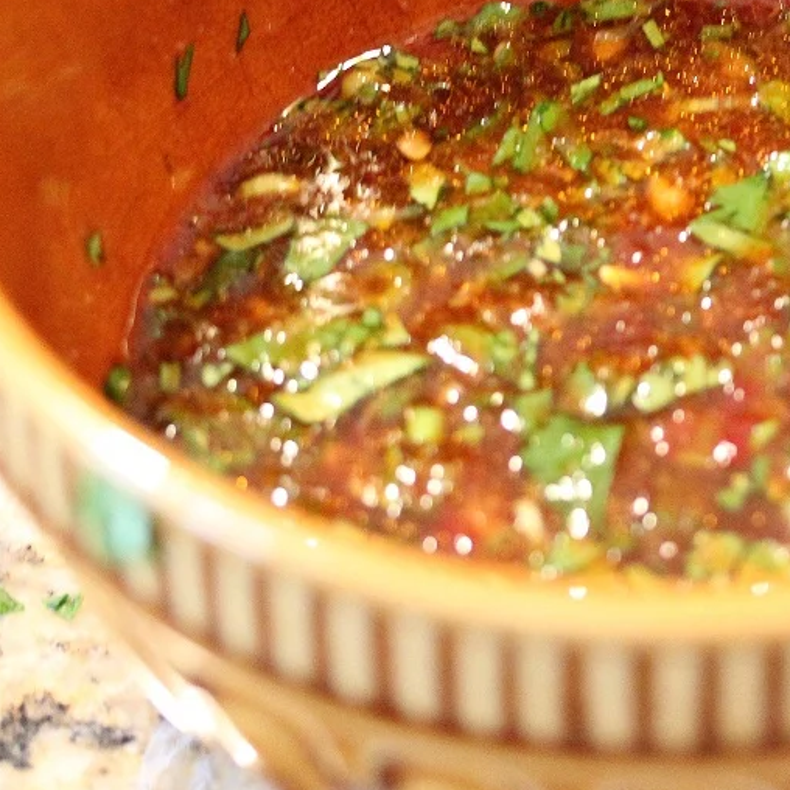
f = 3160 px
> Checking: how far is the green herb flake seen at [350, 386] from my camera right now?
12.9 in.
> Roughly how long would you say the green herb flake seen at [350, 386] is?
0.6 in.
